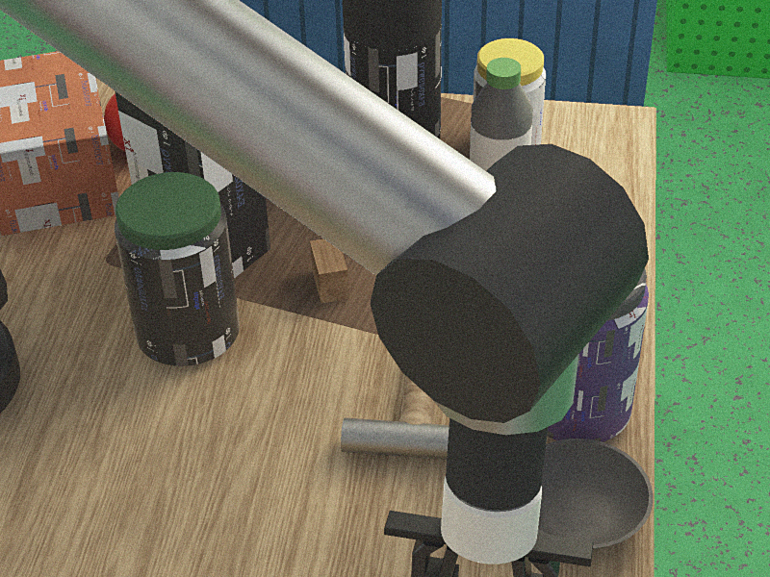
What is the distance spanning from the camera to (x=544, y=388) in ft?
2.28

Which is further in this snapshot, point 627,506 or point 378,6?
point 378,6

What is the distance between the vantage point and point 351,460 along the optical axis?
110.2 cm

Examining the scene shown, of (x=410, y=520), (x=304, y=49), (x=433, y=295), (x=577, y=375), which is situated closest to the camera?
(x=433, y=295)

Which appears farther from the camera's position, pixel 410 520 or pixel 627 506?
pixel 627 506

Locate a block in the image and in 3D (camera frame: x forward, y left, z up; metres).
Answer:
(329, 271), at (1.209, 0.047, 0.014)

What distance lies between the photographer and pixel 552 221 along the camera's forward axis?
697mm

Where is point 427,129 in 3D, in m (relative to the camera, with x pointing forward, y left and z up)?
(1.311, -0.040, 0.147)

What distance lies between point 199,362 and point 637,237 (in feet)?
1.75

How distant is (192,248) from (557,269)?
47.1cm

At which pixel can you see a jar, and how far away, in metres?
(177, 268), 1.097 metres

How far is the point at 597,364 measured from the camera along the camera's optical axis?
1.04m

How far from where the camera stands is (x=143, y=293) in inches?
44.19

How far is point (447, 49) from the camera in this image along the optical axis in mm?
1828

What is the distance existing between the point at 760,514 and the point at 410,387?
1.06m

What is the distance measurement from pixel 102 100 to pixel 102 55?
747mm

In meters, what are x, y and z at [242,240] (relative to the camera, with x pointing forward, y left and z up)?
(1.240, 0.125, 0.042)

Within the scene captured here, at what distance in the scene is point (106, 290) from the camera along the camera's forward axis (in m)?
1.25

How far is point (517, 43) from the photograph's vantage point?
4.341ft
